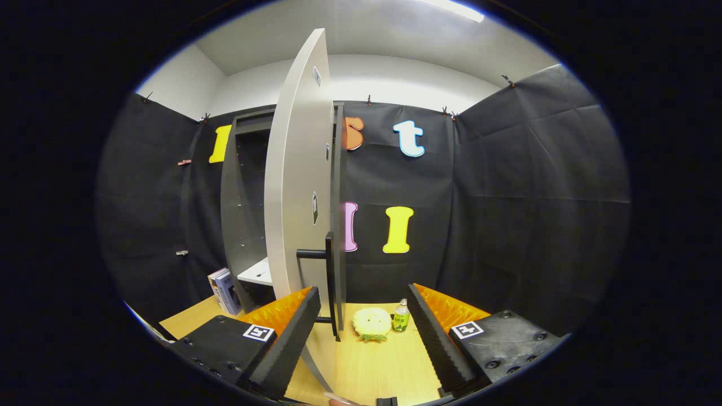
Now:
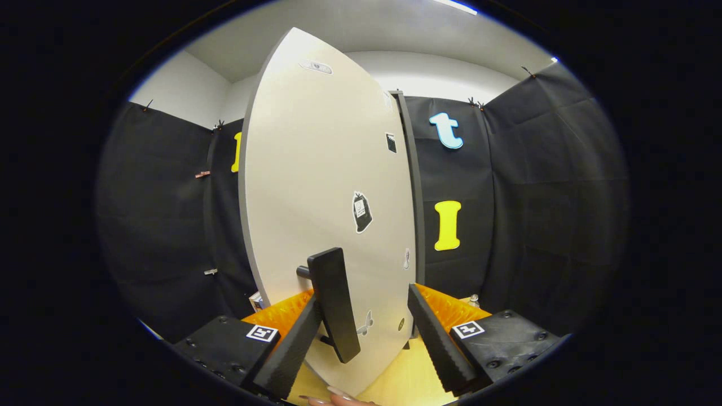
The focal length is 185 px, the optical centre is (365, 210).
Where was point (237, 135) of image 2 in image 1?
[220, 128]
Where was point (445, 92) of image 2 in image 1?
[418, 100]
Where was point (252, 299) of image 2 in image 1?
[211, 277]
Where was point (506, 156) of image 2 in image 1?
[468, 167]
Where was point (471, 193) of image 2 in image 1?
[426, 201]
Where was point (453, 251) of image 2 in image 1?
[401, 255]
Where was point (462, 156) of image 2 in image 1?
[423, 164]
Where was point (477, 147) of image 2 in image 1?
[441, 156]
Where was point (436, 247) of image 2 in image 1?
[384, 249]
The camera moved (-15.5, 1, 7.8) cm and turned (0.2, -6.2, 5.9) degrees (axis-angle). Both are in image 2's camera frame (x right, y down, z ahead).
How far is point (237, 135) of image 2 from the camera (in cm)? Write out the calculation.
Same point in image 1: (220, 128)
Lens distortion: too large to triangulate
Estimated depth ≈ 88.7 cm
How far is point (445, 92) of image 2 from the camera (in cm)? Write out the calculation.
Same point in image 1: (418, 100)
Lens distortion: too large to triangulate
Estimated depth ≈ 96.6 cm
